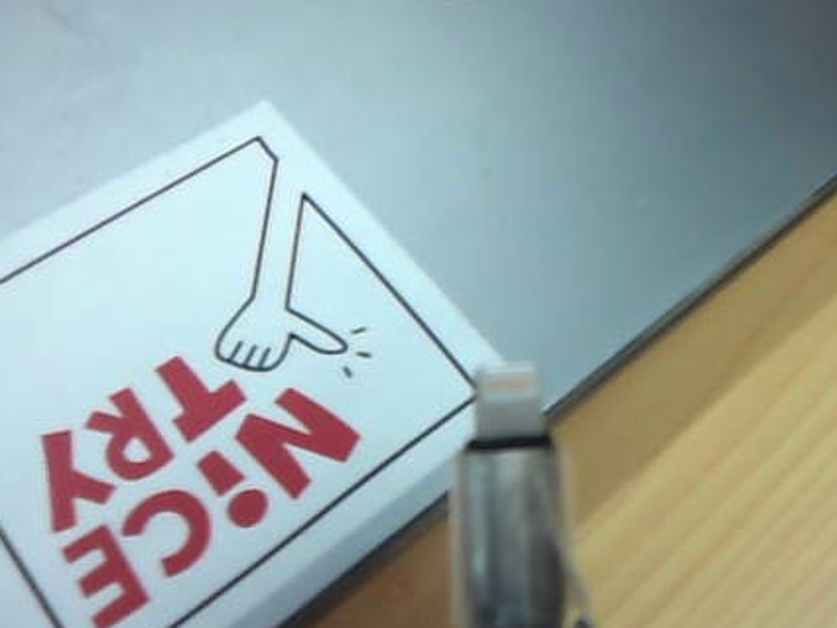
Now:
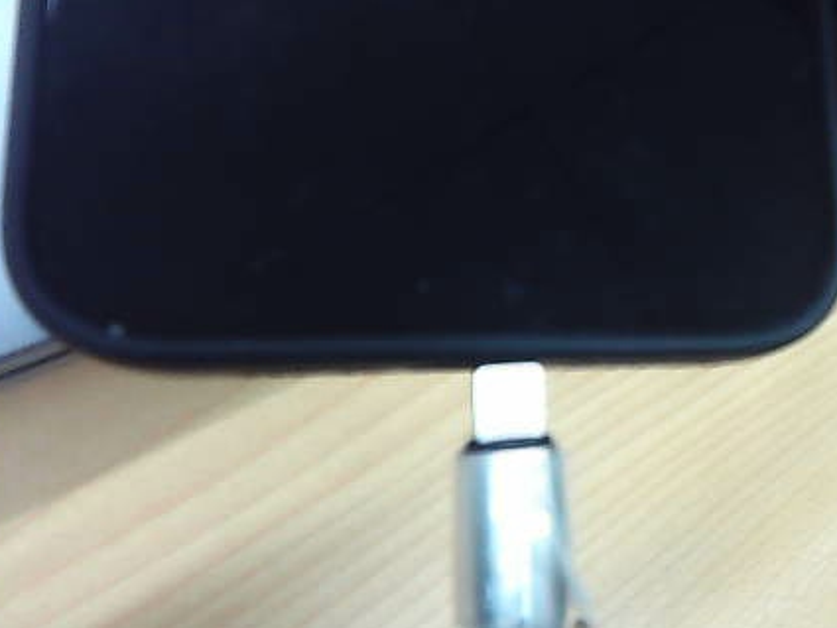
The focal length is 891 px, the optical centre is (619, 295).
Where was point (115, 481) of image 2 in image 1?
[677, 448]
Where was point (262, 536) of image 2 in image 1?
[792, 471]
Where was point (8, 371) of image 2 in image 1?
[599, 378]
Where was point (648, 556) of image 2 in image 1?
out of view
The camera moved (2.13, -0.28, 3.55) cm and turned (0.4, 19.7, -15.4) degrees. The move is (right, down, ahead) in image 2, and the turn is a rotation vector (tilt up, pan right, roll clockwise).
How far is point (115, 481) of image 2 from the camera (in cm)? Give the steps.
Match in image 1: (677, 448)
Lens distortion: small
Corrected for the turn = (677, 448) rotated by (-0.4, -19.7, 15.4) degrees = (321, 429)
Shift in x = 321 - 115 = 206 px
Pixels from centre = 321 - 619 = -298 px
Depth = (focal length * move right - pixels from centre * move ahead) / shift = (891 * 2.13 - (-298) * 3.55) / 206 = (1897.83 - (-1057.9)) / 206 = 2955.73 / 206 = 14.3 cm
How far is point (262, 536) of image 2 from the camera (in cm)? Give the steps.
Match in image 1: (792, 471)
Lens distortion: small
Corrected for the turn = (792, 471) rotated by (-0.4, -19.7, 15.4) degrees = (432, 476)
Shift in x = 432 - 262 = 170 px
Pixels from centre = 432 - 619 = -187 px
Depth = (focal length * move right - pixels from centre * move ahead) / shift = (891 * 2.13 - (-187) * 3.55) / 170 = (1897.83 - (-663.85)) / 170 = 2561.68 / 170 = 15.1 cm
